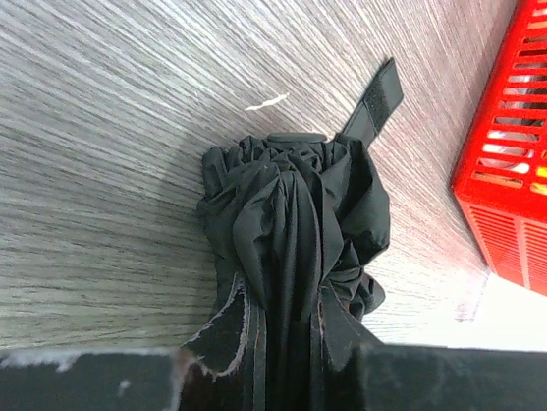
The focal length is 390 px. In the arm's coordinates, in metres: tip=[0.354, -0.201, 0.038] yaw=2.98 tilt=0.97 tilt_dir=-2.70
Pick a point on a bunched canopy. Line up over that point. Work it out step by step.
Bunched canopy: pixel (295, 216)
Where the gripper would land: (234, 263)
Error right in the picture ~ -0.015 m (as if seen from straight overhead; perspective puts the point's pixel right of the landing spot)
Error up in the picture ~ 0.035 m
Picture right, in the arm's axes = (cos(yaw), sin(yaw)) = (cos(2.98), sin(2.98)) = (-0.987, 0.161)
Picture up, in the arm's axes = (-sin(yaw), cos(yaw)) = (-0.161, -0.987)
Move = error right * picture right + error up * picture up = -0.015 * (-0.987, 0.161) + 0.035 * (-0.161, -0.987) = (0.009, -0.037) m
Target = tip + move = (0.354, -0.201) + (0.009, -0.037) = (0.363, -0.238) m
Distance to move = sqrt(0.009**2 + (-0.037)**2) = 0.038 m
Already lined up (within 0.02 m)? 0.038 >= 0.02, so no
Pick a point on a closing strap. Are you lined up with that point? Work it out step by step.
Closing strap: pixel (375, 90)
Where the gripper would land: (234, 263)
Error right in the picture ~ 0.106 m
Error up in the picture ~ 0.068 m
Picture right, in the arm's axes = (cos(yaw), sin(yaw)) = (cos(2.98), sin(2.98)) = (-0.987, 0.161)
Picture up, in the arm's axes = (-sin(yaw), cos(yaw)) = (-0.161, -0.987)
Move = error right * picture right + error up * picture up = 0.106 * (-0.987, 0.161) + 0.068 * (-0.161, -0.987) = (-0.116, -0.050) m
Target = tip + move = (0.354, -0.201) + (-0.116, -0.050) = (0.238, -0.251) m
Distance to move = sqrt((-0.116)**2 + (-0.050)**2) = 0.126 m
Lined up (within 0.02 m)? 0.126 >= 0.02, so no
